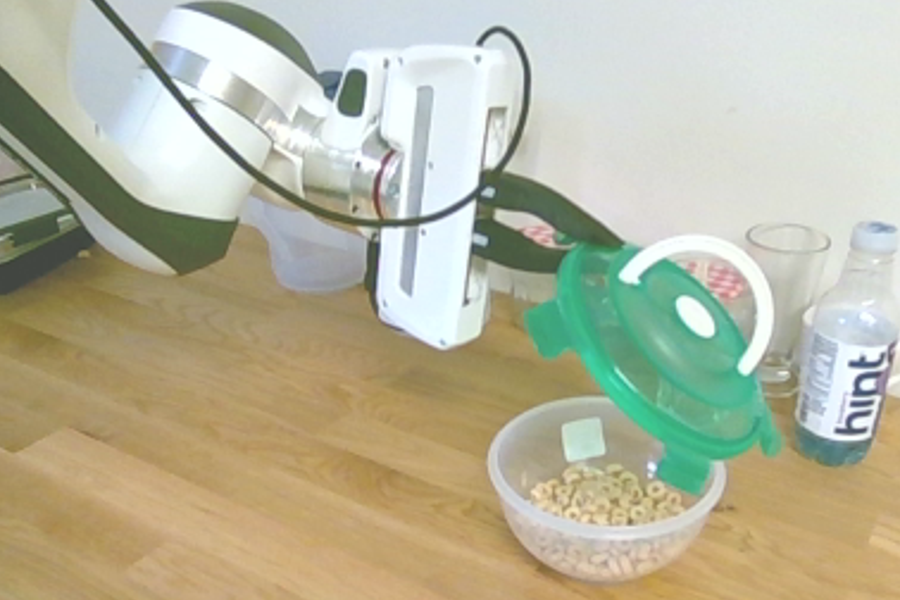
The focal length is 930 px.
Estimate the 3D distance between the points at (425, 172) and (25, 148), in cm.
23.6
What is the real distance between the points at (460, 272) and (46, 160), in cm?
25.4
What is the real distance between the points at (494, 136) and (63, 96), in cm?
25.9
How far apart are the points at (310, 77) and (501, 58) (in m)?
0.140
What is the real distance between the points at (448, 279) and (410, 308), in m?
0.043
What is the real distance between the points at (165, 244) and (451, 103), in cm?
19.7
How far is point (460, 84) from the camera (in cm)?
57.6
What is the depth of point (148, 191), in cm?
55.1
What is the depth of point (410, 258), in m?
0.643
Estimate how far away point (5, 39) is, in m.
0.416
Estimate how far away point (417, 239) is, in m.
0.631
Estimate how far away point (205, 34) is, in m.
0.573
